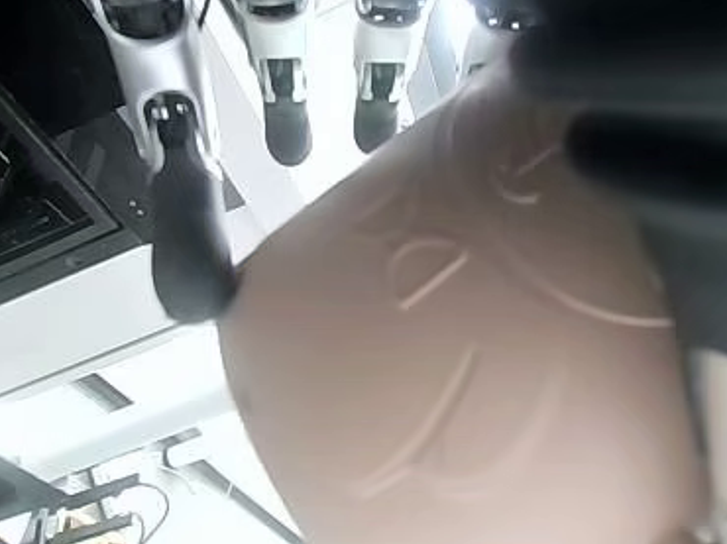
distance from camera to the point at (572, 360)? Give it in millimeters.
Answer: 83 millimeters
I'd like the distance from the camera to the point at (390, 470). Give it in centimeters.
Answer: 8.9 centimeters
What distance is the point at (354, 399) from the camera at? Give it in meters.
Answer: 0.092 meters
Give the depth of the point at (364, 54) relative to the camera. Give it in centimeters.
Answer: 14.2 centimeters
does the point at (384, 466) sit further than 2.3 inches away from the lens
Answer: Yes
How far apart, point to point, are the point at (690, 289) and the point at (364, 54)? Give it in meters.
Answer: 0.098 meters
